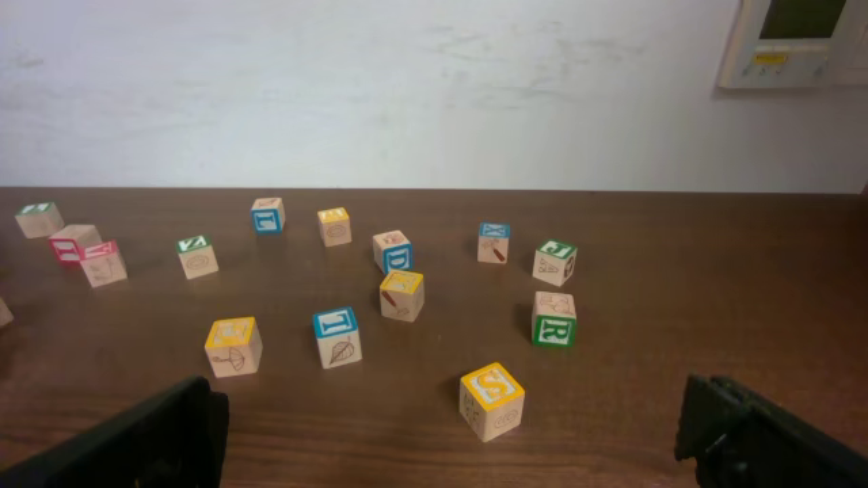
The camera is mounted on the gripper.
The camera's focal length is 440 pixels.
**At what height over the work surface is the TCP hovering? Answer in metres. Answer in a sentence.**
The tool tip's height over the work surface is 0.167 m.

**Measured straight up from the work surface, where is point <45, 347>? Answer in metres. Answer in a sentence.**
Measured up from the work surface, point <45, 347> is at 0.000 m.

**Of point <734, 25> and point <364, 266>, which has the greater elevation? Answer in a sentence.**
Of point <734, 25> and point <364, 266>, point <734, 25> is higher.

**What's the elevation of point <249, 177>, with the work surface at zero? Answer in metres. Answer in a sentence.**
Point <249, 177> is 0.015 m above the work surface.

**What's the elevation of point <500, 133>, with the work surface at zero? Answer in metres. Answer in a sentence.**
Relative to the work surface, the height of point <500, 133> is 0.080 m.

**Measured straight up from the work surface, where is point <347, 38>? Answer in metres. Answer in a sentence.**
Relative to the work surface, the height of point <347, 38> is 0.196 m.

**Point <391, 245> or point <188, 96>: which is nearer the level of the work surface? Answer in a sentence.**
Of point <391, 245> and point <188, 96>, point <391, 245> is lower.

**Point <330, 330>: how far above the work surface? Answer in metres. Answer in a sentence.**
Point <330, 330> is 0.032 m above the work surface.

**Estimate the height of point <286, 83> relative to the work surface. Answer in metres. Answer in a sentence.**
Point <286, 83> is 0.145 m above the work surface.

